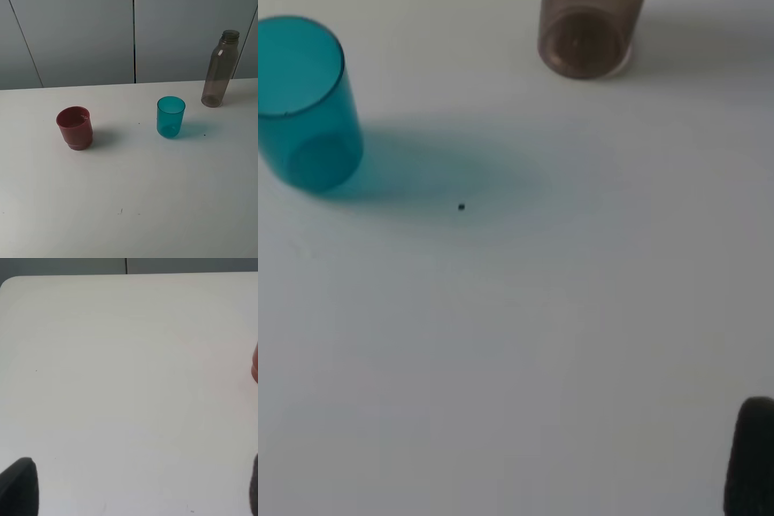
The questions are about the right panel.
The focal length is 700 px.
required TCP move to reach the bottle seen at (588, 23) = 4.2 inches to the right, 1.1 inches up, 14.3 inches forward
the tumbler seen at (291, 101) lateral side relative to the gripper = left
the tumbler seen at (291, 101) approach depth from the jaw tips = 14.5 inches
